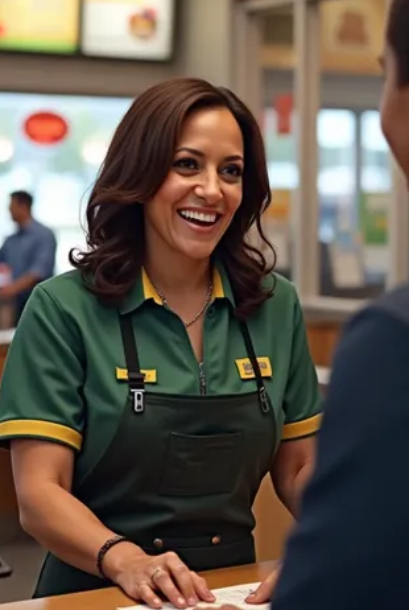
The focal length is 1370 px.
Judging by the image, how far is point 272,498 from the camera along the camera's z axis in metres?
2.73

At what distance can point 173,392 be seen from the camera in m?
2.28

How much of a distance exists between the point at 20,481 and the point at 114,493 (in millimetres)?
155

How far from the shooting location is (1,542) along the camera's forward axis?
19.6 ft

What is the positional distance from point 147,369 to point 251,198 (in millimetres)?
435

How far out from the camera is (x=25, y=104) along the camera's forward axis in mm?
8487

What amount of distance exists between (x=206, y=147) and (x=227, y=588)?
0.78m

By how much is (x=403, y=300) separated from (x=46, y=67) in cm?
744

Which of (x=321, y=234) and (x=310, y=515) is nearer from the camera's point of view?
(x=310, y=515)

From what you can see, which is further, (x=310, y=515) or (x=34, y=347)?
(x=34, y=347)

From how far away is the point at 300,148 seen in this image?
7.77m

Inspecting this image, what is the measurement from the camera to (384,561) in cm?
117

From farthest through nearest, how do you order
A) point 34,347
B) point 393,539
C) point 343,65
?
1. point 343,65
2. point 34,347
3. point 393,539

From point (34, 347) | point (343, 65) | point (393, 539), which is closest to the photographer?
point (393, 539)

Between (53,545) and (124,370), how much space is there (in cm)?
31

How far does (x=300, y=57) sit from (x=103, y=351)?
5.67 metres

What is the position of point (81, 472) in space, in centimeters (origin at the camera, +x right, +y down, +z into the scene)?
(-20, 28, 227)

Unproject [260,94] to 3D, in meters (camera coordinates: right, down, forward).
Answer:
(0.34, -1.28, 8.29)

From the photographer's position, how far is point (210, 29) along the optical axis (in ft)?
27.6

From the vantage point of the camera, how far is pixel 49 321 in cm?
227

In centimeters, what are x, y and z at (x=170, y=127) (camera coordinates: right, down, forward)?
(-6, -31, 236)

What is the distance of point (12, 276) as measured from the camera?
8.17 metres

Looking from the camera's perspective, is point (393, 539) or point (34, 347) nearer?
point (393, 539)
